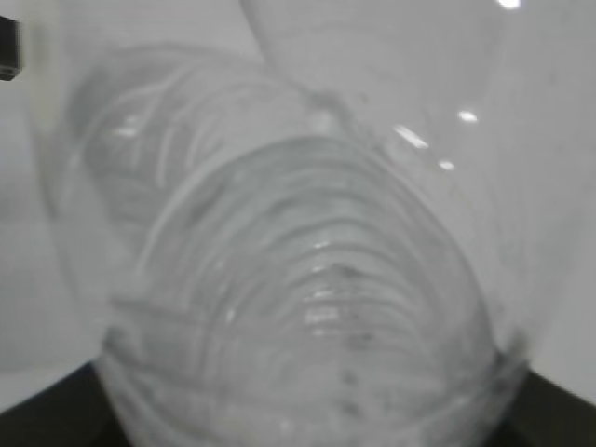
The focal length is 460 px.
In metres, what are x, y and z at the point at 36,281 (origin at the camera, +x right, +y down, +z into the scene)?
(-0.170, 0.049, 0.298)

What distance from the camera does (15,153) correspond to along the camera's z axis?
0.324 m

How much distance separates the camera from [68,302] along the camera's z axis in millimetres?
303

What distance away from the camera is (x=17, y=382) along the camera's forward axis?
261 millimetres

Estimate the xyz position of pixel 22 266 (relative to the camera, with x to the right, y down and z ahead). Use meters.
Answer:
(-0.179, 0.039, 0.297)

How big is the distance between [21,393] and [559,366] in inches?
14.39

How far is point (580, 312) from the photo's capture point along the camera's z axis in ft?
1.175

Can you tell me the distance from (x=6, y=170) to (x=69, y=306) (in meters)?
0.105

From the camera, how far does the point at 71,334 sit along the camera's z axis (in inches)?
11.58

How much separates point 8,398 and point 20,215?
0.387 feet

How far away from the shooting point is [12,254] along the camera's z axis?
298 mm

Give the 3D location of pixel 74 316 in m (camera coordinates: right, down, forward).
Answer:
(-0.147, 0.072, 0.301)

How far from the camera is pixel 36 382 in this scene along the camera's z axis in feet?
0.875

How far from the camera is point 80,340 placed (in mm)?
295

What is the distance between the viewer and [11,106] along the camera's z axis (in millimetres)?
334
